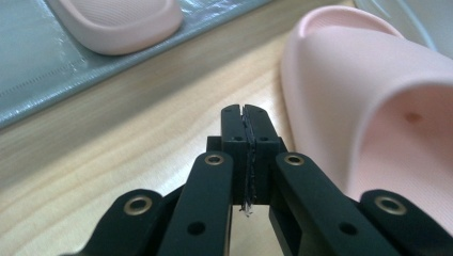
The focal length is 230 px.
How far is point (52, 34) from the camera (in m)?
0.203
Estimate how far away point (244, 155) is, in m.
0.079
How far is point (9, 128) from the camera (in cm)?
15.9
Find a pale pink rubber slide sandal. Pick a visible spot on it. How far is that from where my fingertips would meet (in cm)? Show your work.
Where the fingertips would meet: at (236, 118), depth ≈ 10.8 cm
Pale pink rubber slide sandal: at (116, 27), depth ≈ 16.8 cm
Forward = object depth - fingertip depth = 16.8 - 10.8 = 6.0 cm
Right of the fingertips ≈ -8.4 cm
Down from the fingertips ≈ -6.9 cm
Distance = √(forward² + right² + down²) = √(6.0² + (-8.4)² + (-6.9)²) = 12.4 cm
